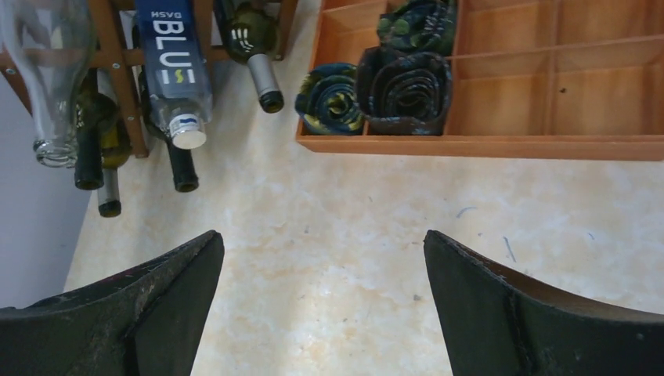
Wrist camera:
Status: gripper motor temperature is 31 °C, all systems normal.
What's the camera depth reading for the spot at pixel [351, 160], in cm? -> 41.9
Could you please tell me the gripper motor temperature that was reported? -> 31 °C
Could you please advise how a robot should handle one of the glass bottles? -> Grip it gently but securely, and move slowly
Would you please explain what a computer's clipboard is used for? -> It temporarily holds copied or cut content so that it can be pasted elsewhere.
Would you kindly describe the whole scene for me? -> A pale, mottled surface holds a wooden tray divided into compartments, a few of which contain rolled dark patterned cloth. At the upper left, several bottles lie in a wooden rack with their necks pointing outward. Two dark gripper fingers reach in from the bottom of the view.
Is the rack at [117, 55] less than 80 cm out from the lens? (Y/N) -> Y
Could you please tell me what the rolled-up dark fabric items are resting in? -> A wooden tray with compartments
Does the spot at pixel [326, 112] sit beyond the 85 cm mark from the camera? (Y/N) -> N
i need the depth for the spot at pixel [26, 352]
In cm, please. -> 5.2
